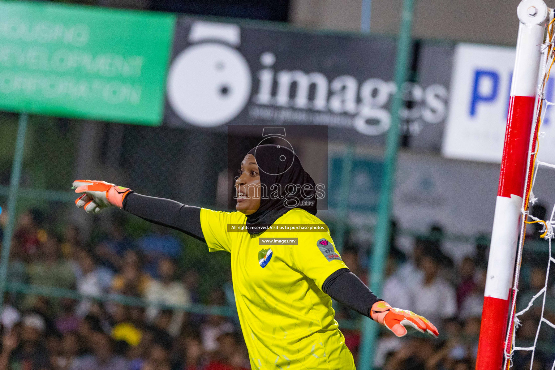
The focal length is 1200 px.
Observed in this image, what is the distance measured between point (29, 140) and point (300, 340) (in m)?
16.4

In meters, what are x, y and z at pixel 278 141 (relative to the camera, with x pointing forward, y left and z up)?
(8.68, -0.01, 0.32)

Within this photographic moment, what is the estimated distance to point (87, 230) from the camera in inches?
680

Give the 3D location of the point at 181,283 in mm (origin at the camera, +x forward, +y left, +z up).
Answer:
(13477, 1079, -1103)

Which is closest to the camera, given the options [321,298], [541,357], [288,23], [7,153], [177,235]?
[321,298]

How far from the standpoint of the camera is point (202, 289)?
13.7 m

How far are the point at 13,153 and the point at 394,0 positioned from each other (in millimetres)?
6811

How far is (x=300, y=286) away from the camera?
5.16m

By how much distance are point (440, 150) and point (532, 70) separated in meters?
6.34

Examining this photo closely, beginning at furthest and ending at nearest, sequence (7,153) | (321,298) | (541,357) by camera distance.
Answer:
(7,153), (541,357), (321,298)

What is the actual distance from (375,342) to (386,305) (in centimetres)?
620

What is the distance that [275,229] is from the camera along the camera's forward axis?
5184 mm

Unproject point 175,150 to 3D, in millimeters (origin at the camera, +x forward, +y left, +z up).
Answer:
(21703, 1836, 629)

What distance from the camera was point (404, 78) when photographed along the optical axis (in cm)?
1071

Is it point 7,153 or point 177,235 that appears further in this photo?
point 7,153

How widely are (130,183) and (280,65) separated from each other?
895 centimetres

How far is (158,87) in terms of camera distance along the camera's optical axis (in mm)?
11891

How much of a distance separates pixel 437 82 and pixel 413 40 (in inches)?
18.3

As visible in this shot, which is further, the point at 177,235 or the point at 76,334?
the point at 177,235

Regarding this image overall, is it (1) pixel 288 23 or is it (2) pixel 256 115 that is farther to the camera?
(1) pixel 288 23

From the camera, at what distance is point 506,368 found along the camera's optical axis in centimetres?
521

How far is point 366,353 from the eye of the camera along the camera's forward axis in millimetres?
10406

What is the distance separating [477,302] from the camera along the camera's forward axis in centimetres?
1271
